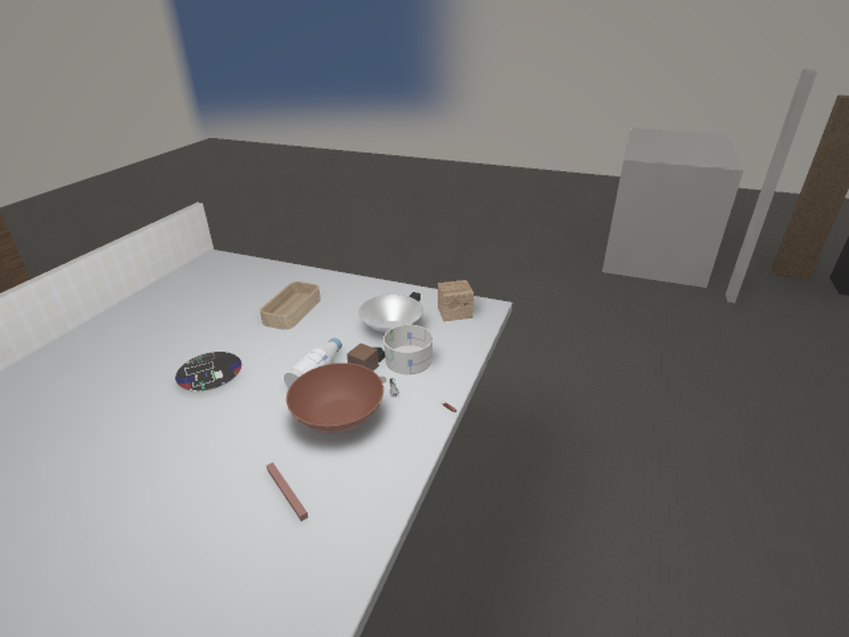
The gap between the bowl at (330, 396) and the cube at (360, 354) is 3.0cm.
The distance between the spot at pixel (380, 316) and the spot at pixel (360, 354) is 20.3cm.
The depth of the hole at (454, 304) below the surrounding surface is 0.7cm.
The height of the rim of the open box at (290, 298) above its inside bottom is 3.1cm.
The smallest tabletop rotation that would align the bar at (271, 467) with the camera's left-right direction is 52°.
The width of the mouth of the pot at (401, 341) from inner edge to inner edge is 10.0cm.
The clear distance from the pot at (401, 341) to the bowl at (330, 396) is 7.2cm.
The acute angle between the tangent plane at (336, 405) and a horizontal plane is 1°.
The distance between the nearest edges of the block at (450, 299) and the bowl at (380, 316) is 5.2cm.
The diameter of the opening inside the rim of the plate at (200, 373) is 12.9cm.
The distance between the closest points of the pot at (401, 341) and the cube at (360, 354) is 1.5cm.
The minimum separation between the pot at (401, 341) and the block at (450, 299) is 12.2cm.
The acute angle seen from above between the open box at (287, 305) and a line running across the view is 71°.
